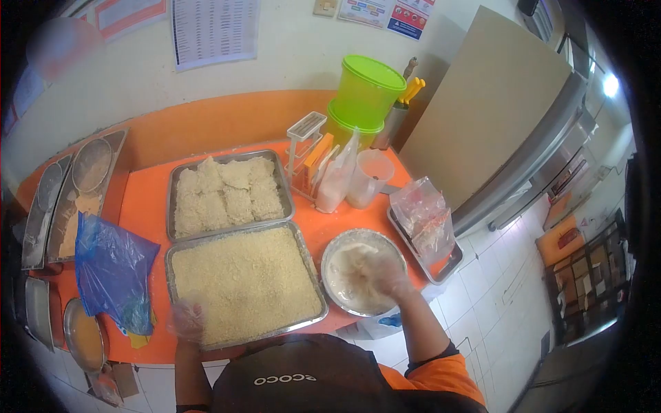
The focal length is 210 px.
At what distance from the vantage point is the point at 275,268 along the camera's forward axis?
495 mm

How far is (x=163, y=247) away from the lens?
49.0 cm

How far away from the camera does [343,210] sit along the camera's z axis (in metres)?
0.680

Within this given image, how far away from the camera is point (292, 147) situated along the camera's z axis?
547mm

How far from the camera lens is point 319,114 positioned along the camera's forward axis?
1.955 ft

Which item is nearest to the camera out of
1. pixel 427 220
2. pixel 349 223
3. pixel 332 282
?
pixel 332 282

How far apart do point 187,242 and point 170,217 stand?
4.08 inches

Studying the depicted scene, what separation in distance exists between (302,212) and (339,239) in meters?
0.156

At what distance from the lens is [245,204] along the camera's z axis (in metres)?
0.564

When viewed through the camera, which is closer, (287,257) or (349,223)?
(287,257)

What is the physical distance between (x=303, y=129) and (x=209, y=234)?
1.223ft

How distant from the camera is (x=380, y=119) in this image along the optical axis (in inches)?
25.07

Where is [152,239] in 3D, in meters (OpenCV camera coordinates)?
(-0.499, 0.102, 0.495)

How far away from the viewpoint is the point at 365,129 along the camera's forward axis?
2.181ft

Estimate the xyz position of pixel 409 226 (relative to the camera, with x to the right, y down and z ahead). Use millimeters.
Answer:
(267, 62, 571)

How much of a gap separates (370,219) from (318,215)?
0.574ft

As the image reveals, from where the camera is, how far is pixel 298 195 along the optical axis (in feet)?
2.148

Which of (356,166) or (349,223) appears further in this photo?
(349,223)

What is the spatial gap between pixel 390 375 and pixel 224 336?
14.31 inches

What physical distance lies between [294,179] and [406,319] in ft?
1.631

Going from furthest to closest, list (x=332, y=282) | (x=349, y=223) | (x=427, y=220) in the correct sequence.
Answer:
1. (x=349, y=223)
2. (x=427, y=220)
3. (x=332, y=282)

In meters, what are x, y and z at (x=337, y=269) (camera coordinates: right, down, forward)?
(0.053, 0.168, 0.541)
